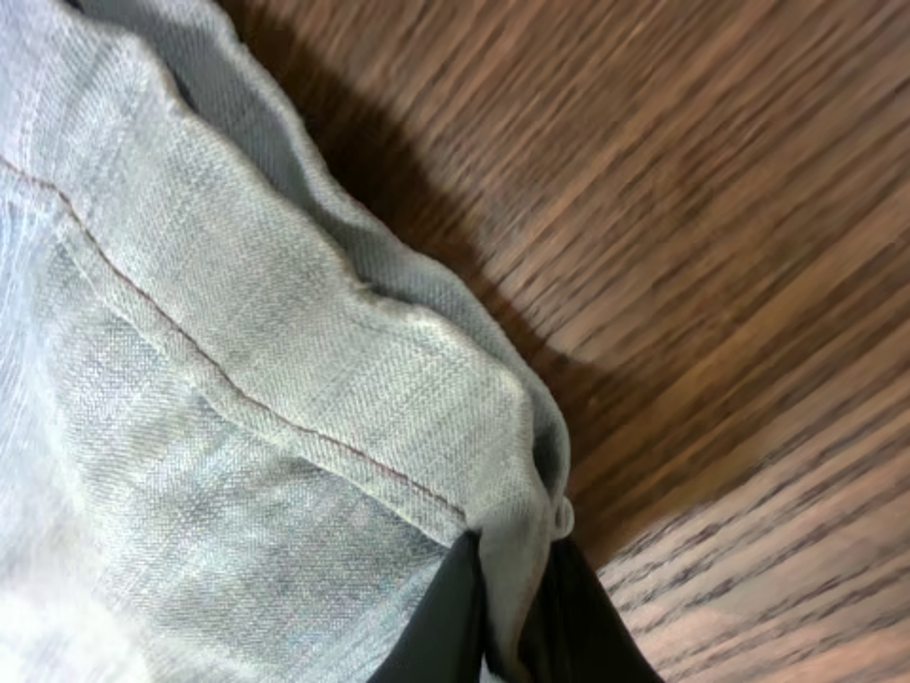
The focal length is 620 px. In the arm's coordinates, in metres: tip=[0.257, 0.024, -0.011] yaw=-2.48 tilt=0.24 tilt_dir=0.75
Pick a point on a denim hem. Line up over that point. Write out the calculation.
Denim hem: at (304, 380)
Where the gripper would land: (529, 548)
Offset right in the picture ≈ -0.033 m
Offset up in the picture ≈ 0.028 m
Picture right, in the arm's axes = (cos(yaw), sin(yaw)) = (cos(-2.48), sin(-2.48)) = (-0.789, -0.614)
Picture up, in the arm's axes = (-sin(yaw), cos(yaw)) = (0.614, -0.789)
Move = offset right × picture right + offset up × picture up = -0.033 × (-0.789, -0.614) + 0.028 × (0.614, -0.789) = (0.043, -0.002) m
New position = tip + move = (0.257, 0.024) + (0.043, -0.002) = (0.300, 0.022) m
Distance to move = √(0.043² + (-0.002)²) = 0.043 m
Lined up before moving (within 0.02 m)? 0.043 ≥ 0.02, so no
